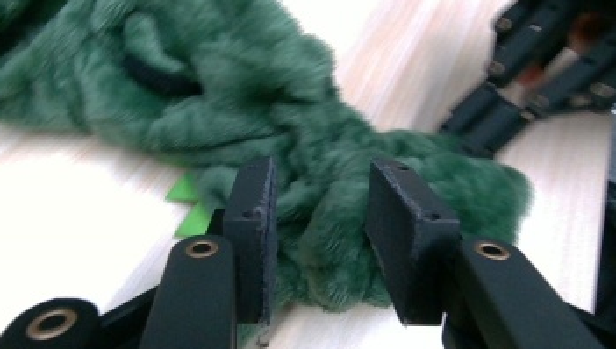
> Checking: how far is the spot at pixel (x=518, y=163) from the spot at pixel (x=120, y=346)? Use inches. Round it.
about 9 inches
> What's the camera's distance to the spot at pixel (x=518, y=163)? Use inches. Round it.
about 9 inches
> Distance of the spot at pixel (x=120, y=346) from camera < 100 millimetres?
yes
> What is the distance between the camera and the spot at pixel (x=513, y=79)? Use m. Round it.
about 0.20 metres
